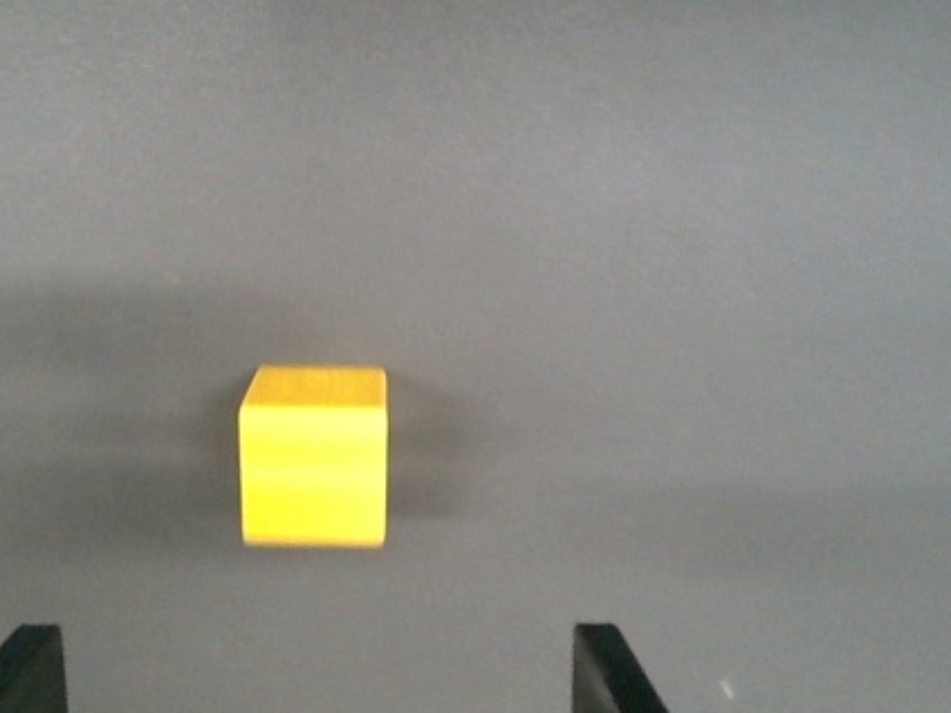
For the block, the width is 50 mm.
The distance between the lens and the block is 288 mm.
